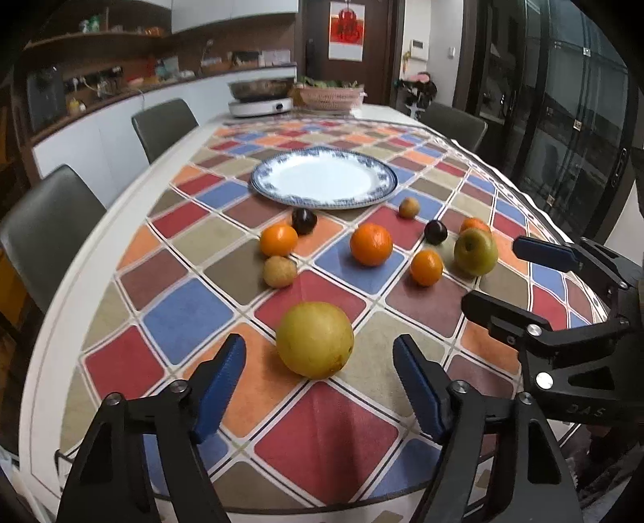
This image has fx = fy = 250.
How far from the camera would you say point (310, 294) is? Maybe 0.206 m.
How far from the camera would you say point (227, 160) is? Maybe 0.424 m.
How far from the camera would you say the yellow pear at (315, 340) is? Maybe 0.132 m.
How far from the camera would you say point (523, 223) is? Maybe 0.319 m.
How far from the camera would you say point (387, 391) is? Maybe 0.150 m.
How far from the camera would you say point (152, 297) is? Maybe 0.195 m.
